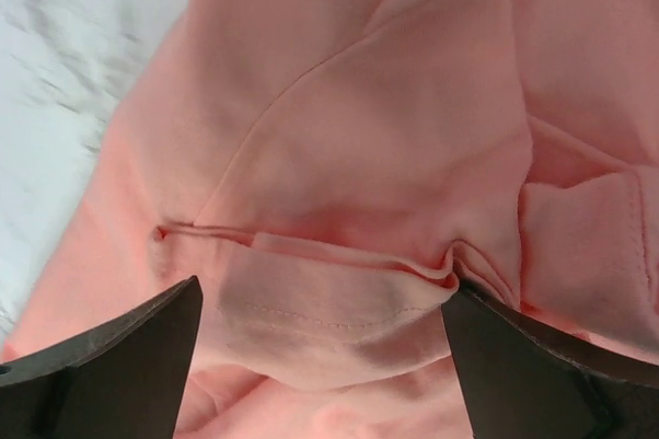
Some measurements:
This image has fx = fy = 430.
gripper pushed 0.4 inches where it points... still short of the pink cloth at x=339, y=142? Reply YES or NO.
YES.
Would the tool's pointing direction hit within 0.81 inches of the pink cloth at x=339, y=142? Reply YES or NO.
NO.
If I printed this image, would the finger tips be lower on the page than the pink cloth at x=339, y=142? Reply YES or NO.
YES.
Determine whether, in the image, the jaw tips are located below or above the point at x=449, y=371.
Above.
